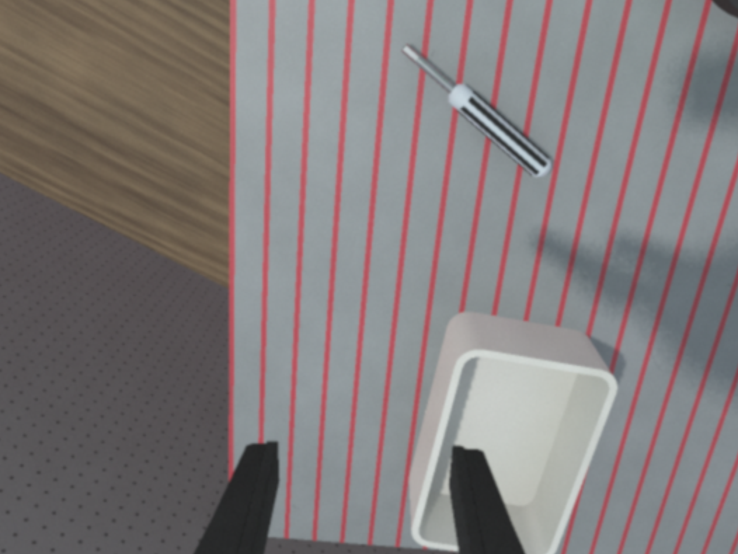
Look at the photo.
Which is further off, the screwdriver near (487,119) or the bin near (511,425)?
the bin

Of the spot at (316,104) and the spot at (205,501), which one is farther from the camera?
the spot at (205,501)

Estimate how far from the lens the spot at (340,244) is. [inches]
roughly 15.6 inches

